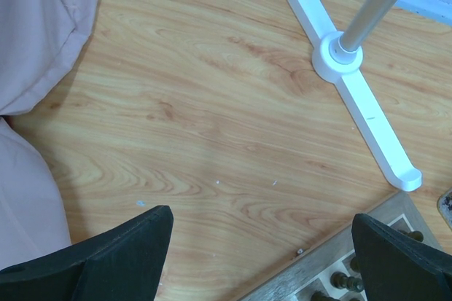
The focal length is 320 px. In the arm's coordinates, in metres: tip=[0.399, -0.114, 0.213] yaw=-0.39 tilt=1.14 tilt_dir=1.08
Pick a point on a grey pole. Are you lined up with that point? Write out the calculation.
Grey pole: pixel (367, 17)
Spot straight below the gripper: (222, 240)
Gap right in the image: about 0.122 m
Gap up in the image: about 0.218 m
Image right, in the arm's axes = (cos(yaw), sin(yaw)) = (cos(-0.39), sin(-0.39)) = (0.925, -0.380)
Image up, in the arm's axes = (-sin(yaw), cos(yaw)) = (0.380, 0.925)
Move = gap right * image right + gap up * image up = 0.122 * (0.925, -0.380) + 0.218 * (0.380, 0.925) = (0.196, 0.155) m
Target = tip + move = (0.399, -0.114) + (0.196, 0.155) = (0.595, 0.041) m
Distance to move = sqrt(0.196^2 + 0.155^2) = 0.250 m
Lined up (within 0.02 m)? 0.250 >= 0.02, so no
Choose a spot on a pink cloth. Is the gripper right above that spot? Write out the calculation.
Pink cloth: pixel (17, 39)
Spot straight below the gripper: (222, 240)
Gap right in the image: about -0.204 m
Gap up in the image: about 0.171 m
Image right, in the arm's axes = (cos(yaw), sin(yaw)) = (cos(-0.39), sin(-0.39)) = (0.925, -0.380)
Image up, in the arm's axes = (-sin(yaw), cos(yaw)) = (0.380, 0.925)
Move = gap right * image right + gap up * image up = -0.204 * (0.925, -0.380) + 0.171 * (0.380, 0.925) = (-0.124, 0.236) m
Target = tip + move = (0.399, -0.114) + (-0.124, 0.236) = (0.275, 0.122) m
Distance to move = sqrt((-0.124)^2 + 0.236^2) = 0.267 m
Lined up (within 0.02 m)? 0.267 >= 0.02, so no
